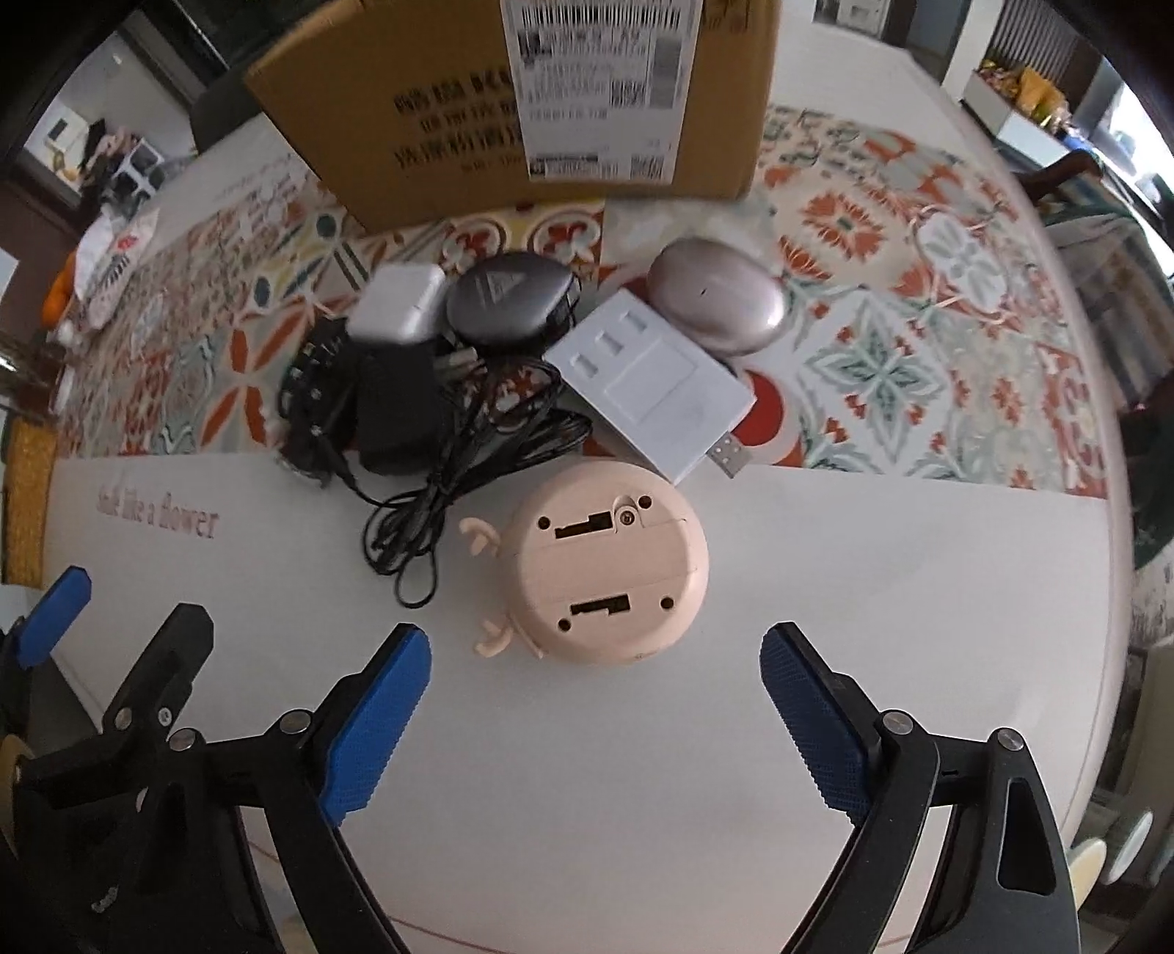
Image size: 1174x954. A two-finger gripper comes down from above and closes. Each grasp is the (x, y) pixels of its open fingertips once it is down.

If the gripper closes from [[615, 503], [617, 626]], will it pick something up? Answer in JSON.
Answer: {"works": false, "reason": "too_narrow"}

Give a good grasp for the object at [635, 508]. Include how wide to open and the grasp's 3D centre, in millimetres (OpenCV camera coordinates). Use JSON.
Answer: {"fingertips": [[566, 678], [618, 449]], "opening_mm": 90, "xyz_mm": [-1, 22, 168]}

